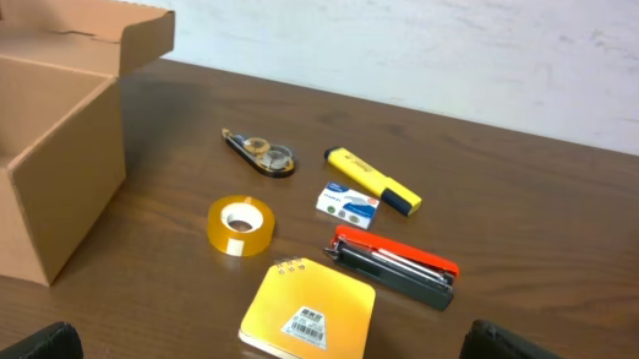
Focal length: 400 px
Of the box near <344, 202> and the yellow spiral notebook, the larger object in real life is the yellow spiral notebook.
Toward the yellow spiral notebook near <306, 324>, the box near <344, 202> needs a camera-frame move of 1.8 inches left, 3.2 inches down and 4.0 inches back.
